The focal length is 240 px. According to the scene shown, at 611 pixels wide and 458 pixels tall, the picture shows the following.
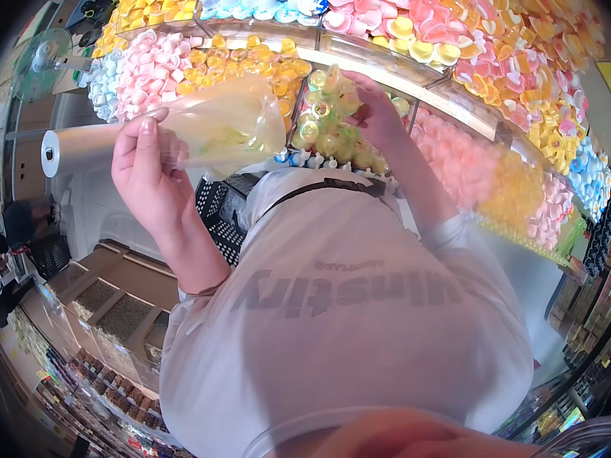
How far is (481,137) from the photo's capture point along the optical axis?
54.1 centimetres

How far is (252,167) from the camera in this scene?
50.66 inches

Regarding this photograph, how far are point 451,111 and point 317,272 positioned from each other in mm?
616

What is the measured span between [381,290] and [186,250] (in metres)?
0.22

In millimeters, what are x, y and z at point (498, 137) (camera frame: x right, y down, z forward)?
(642, -315, 543)

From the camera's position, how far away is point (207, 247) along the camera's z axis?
0.29 m

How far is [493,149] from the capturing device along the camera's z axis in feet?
1.66

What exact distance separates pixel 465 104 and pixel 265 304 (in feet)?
2.38

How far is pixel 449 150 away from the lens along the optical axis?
503 mm

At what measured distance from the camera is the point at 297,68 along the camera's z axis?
0.48m

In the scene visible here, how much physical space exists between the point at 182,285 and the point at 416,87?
2.321 ft

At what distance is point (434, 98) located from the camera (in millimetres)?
508

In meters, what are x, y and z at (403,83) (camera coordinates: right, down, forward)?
(0.260, -0.399, 0.510)

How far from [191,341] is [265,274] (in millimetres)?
116

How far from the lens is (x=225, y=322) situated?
8.51 inches

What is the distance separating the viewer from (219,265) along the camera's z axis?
33.9cm

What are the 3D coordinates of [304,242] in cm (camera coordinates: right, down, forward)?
(-0.1, 1.7, 28.5)
